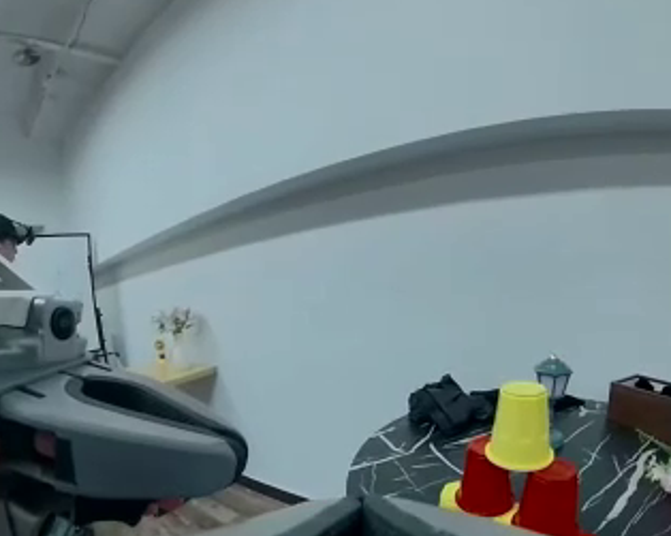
Query: Work out how far point (161, 376) is from the camera's viewpoint. Answer in centimetres.
Result: About 151.4 cm.
Query: dist point (308, 139) to point (105, 231)? Answer in centimetres.
Result: About 197.6 cm.
Query: Distance of point (105, 231) from the lens? Answer in centimetres.
Result: About 224.3 cm.
Query: Which of point (80, 470) or point (308, 139) is the shorter distance from the camera?
Result: Point (80, 470).
Query: From point (462, 131), how far is point (191, 62)? Answer in centimetres.
Result: About 156.8 cm.
